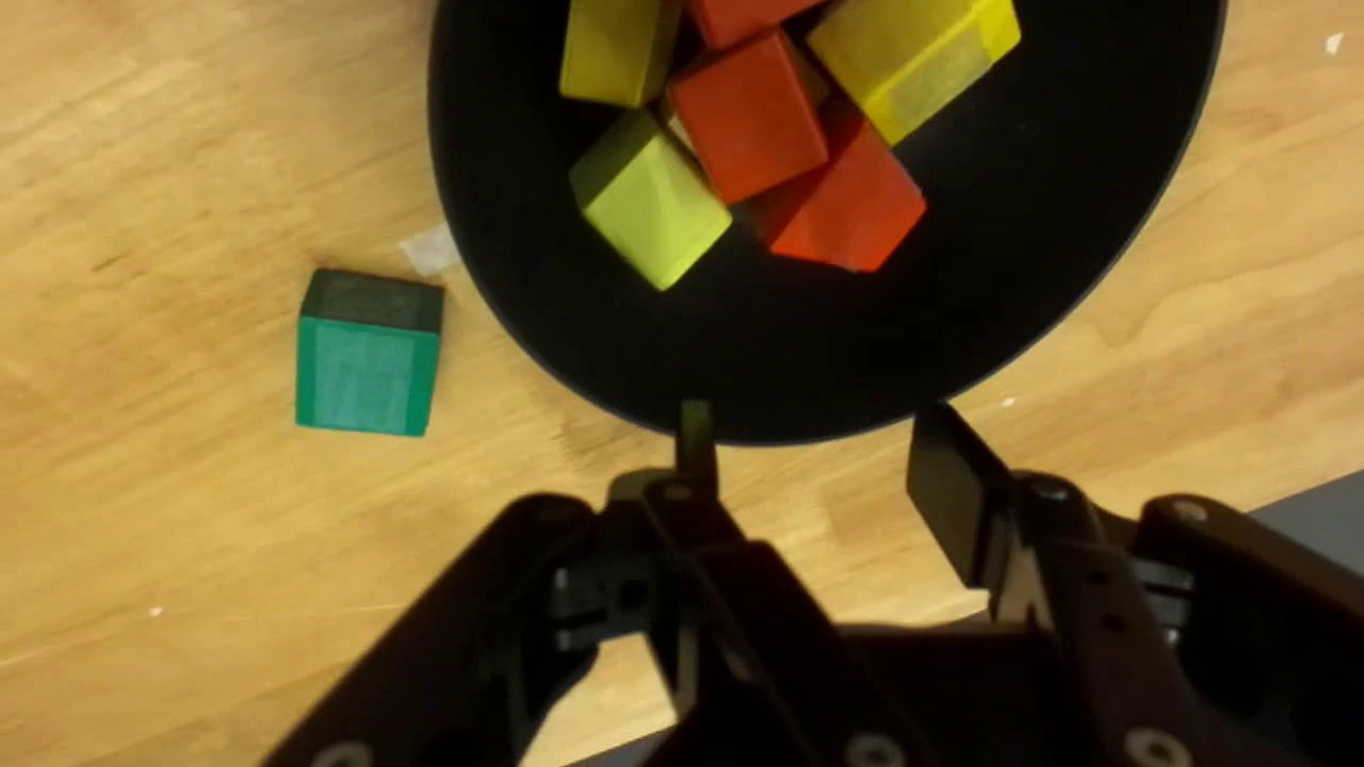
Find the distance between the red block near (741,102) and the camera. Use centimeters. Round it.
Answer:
around 18 cm
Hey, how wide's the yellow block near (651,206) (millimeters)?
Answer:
around 29 mm
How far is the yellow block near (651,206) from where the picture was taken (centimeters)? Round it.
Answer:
around 20 cm
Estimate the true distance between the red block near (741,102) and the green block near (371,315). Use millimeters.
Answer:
around 118 mm
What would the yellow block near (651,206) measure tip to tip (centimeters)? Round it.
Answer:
around 4 cm
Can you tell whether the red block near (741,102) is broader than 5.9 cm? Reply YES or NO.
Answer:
NO
